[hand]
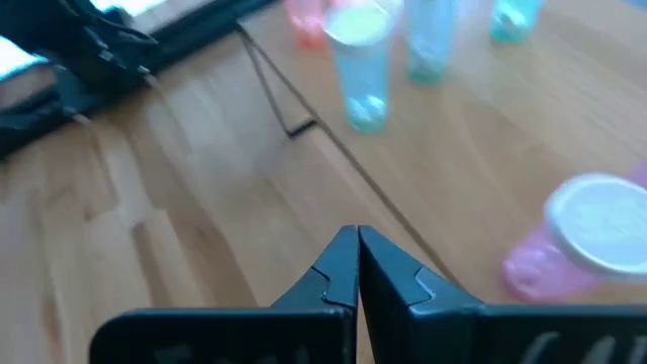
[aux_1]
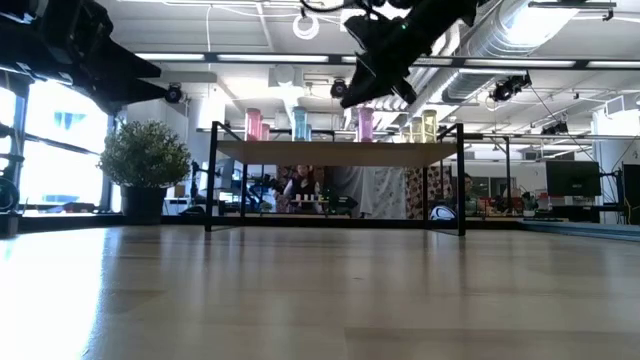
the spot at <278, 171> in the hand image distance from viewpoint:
35.8 centimetres.
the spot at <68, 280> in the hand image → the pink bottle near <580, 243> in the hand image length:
42.7 centimetres.
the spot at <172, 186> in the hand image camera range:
37.1 centimetres.
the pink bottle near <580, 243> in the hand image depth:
8.1 centimetres.
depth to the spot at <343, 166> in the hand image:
34.9 centimetres.
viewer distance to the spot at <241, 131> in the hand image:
39.3 centimetres.
